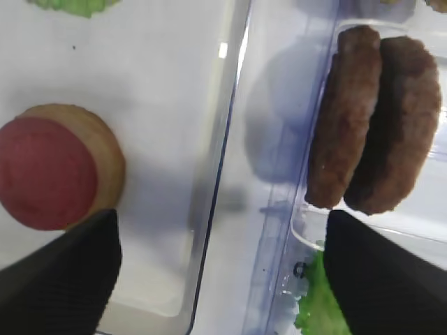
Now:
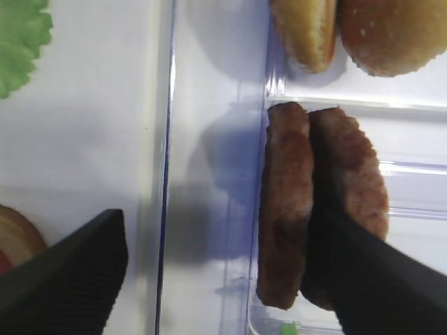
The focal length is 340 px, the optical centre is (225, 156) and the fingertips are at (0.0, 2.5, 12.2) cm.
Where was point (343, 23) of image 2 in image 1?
out of view
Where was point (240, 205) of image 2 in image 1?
[293, 134]
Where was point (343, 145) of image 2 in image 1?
[408, 58]
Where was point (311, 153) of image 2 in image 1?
[380, 60]
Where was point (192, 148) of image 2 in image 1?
[256, 76]
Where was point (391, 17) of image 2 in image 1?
out of view
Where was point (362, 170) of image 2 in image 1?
[422, 77]
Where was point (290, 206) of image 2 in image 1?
[357, 100]
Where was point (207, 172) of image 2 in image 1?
[266, 99]
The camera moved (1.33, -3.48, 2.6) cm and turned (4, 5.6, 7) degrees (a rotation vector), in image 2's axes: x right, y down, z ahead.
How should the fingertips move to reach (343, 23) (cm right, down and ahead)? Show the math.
Same point in image 1: out of view, so can't triangulate
Depth ≈ 15.3 cm
Right of the camera = (x − centre x) × depth ÷ focal length = (343 − 225) × 15.3 ÷ 340 = 5.3 cm
Down from the camera = (y − centre y) × depth ÷ focal length = (23 − 156) × 15.3 ÷ 340 = -6.0 cm
From the fingertips = (right, down, depth) − fingertips = (5.3, -6.0, 15.3) − (0.0, 2.5, 12.2) = (5.3, -8.5, 3.1) cm
Between the fingers? no
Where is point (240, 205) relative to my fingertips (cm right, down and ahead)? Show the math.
Same point in image 1: (293, 134)
Lens distortion: small
With the camera's turn undone = (293, 134) rotated by (-4, -5.6, -7) degrees = (257, 152)
Parallax in y = 152 − 205 = -53 px
Pixels from centre = 152 − 156 = -4 px
Depth = (focal length × move down − pixels from centre × move ahead) ÷ parallax = (340 × (-3.48) − (-4) × 2.6) ÷ (-53) = (-1183.2 − (-10.4)) ÷ (-53) = -1172.8 ÷ (-53) = 22.1 cm
Right of the camera = (x − centre x) × depth ÷ focal length = (240 − 225) × 22.1 ÷ 340 = 1.0 cm
Down from the camera = (y − centre y) × depth ÷ focal length = (205 − 156) × 22.1 ÷ 340 = 3.2 cm
From the fingertips = (right, down, depth) − fingertips = (1.0, 3.2, 22.1) − (0.0, 2.5, 12.2) = (1.0, 0.7, 9.9) cm
Between the fingers? no
